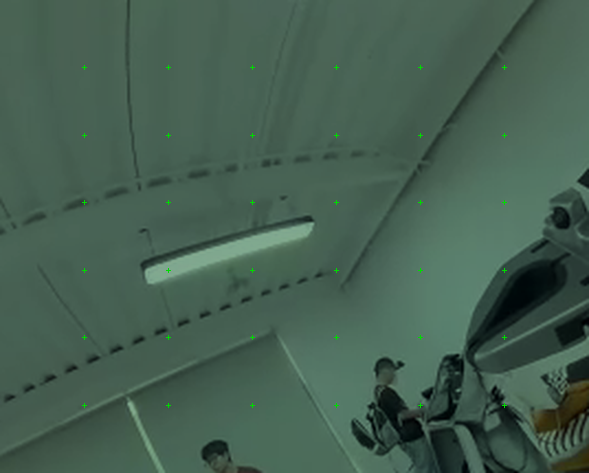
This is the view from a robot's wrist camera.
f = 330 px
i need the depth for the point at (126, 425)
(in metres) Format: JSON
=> {"estimate_m": 3.1}
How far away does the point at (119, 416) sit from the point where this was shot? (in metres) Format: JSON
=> {"estimate_m": 3.1}
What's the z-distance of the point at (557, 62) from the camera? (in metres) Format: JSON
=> {"estimate_m": 1.7}
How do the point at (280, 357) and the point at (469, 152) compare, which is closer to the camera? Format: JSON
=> {"estimate": "point at (469, 152)"}
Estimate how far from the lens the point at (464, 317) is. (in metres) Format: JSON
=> {"estimate_m": 2.6}
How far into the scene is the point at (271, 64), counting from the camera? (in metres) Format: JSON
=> {"estimate_m": 1.8}
